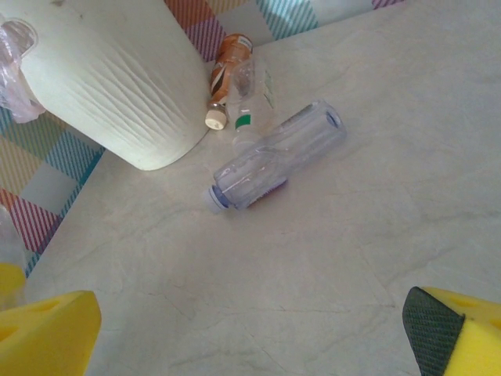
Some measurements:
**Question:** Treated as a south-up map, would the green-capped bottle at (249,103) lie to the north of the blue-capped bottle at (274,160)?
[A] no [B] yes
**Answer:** A

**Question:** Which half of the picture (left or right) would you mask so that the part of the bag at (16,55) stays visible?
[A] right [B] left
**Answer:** A

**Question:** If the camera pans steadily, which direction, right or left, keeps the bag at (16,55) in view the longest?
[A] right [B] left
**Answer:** B

